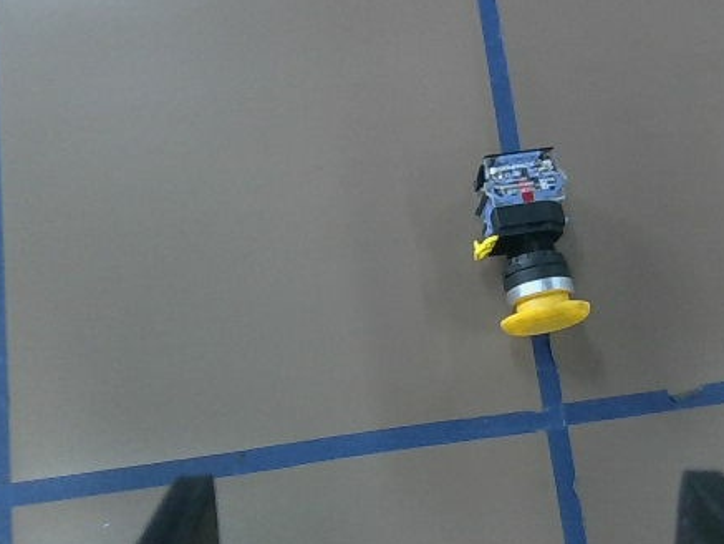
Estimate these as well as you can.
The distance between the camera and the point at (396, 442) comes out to 0.33 m.
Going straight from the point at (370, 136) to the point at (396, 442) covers 0.14 m.
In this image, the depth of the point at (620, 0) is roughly 0.39 m.
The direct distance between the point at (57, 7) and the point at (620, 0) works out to 0.28 m.
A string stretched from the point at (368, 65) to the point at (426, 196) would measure 0.07 m.
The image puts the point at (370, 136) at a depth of 0.37 m.
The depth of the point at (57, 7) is 0.38 m.
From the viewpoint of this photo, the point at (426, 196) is 0.36 m away.
